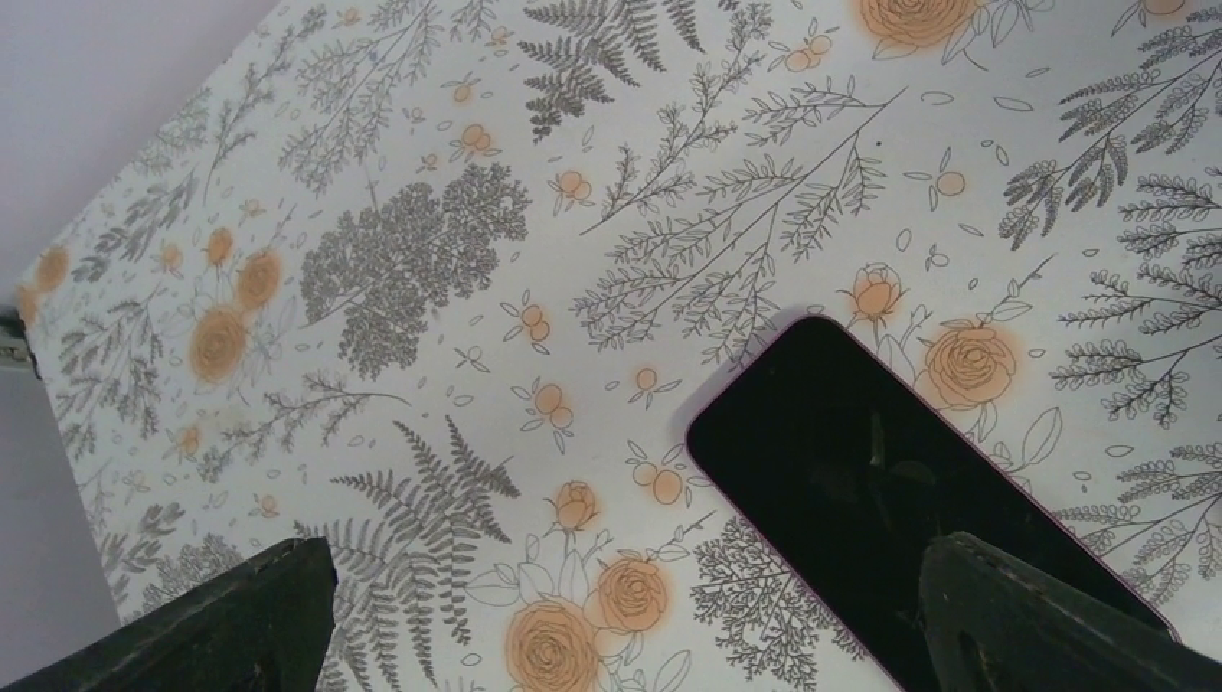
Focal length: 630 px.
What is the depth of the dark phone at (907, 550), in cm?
20.3
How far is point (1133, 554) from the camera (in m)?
0.187
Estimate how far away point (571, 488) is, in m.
0.250
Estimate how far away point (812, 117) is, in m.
0.242
